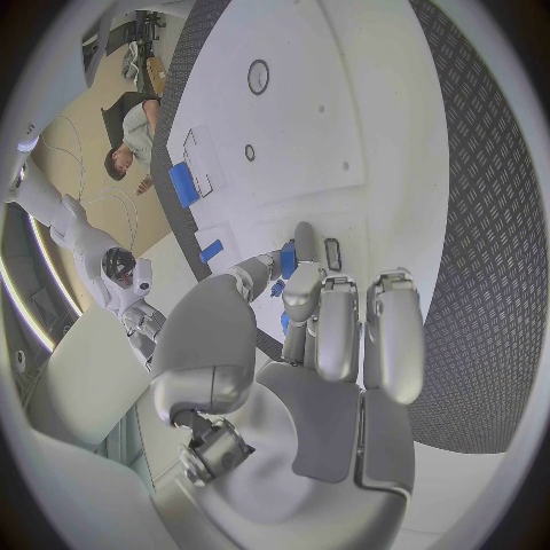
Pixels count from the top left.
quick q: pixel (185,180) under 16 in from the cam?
yes
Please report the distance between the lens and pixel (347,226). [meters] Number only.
0.097
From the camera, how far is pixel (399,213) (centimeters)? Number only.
7.1
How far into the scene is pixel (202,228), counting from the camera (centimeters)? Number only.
28.1
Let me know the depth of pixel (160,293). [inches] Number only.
47.6
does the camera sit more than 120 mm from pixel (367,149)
no
